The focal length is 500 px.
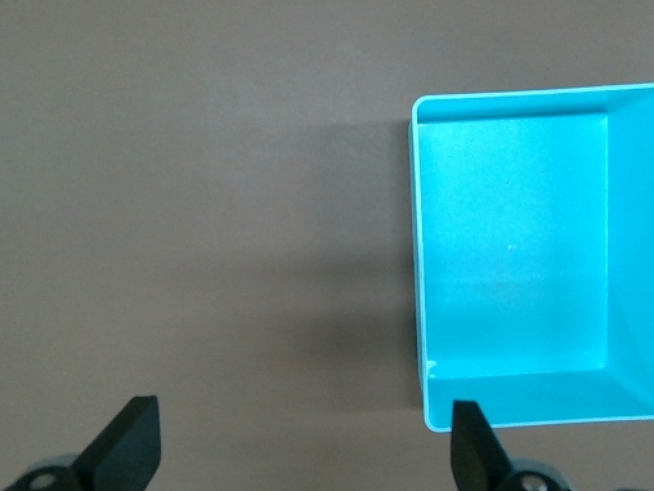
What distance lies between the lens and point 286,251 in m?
0.570

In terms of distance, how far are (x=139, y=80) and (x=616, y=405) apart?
606mm

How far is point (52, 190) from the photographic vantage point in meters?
0.569

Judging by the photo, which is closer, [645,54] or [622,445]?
[645,54]

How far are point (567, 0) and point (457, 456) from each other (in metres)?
0.549

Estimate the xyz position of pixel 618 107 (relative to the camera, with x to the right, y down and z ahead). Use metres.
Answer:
(0.305, -0.144, 0.504)

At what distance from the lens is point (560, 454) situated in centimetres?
59.3

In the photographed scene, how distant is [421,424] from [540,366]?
0.155 meters

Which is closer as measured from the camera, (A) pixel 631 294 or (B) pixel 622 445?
(A) pixel 631 294

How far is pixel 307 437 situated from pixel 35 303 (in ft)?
1.164

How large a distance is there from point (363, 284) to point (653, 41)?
0.416 meters

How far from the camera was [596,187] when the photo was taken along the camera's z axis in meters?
0.545

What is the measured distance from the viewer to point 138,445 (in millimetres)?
138

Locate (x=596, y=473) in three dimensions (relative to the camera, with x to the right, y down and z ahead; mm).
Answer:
(326, 276, 595)

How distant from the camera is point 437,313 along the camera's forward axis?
0.572 meters

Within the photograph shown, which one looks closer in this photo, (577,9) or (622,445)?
(577,9)

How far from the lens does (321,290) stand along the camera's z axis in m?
0.575

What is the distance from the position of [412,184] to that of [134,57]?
334 millimetres

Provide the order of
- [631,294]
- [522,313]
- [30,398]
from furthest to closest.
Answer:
[30,398] > [522,313] > [631,294]

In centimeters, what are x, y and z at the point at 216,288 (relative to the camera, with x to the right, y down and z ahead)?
(-12.6, 4.9, 57.8)

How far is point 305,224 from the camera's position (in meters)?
0.565

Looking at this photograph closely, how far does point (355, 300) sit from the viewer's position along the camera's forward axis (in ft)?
1.886

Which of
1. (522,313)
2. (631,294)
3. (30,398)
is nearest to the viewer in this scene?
(631,294)
